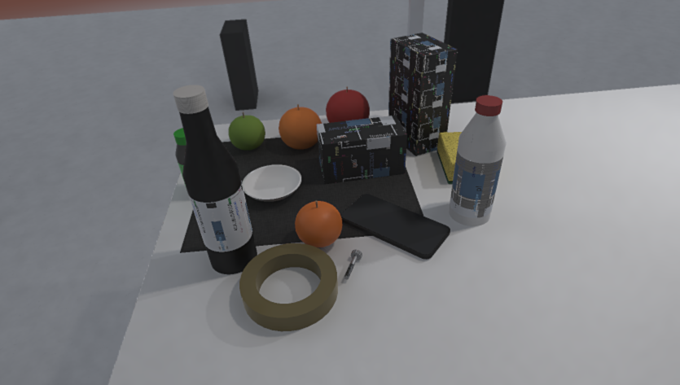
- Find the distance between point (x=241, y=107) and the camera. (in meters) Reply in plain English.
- Its depth is about 2.527 m.
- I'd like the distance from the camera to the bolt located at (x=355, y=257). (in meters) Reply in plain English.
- 0.538 m.
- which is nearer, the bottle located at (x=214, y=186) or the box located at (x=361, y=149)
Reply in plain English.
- The bottle.
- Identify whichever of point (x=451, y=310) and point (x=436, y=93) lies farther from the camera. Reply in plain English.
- My answer is point (x=436, y=93).
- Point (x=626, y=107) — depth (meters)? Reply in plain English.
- Looks like 0.844 m.
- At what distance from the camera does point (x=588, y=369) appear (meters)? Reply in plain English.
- That's 0.417 m.
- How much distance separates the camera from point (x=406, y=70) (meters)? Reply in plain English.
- Roughly 0.681 m from the viewpoint.
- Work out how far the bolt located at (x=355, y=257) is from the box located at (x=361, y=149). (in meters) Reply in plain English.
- Somewhere around 0.187 m.
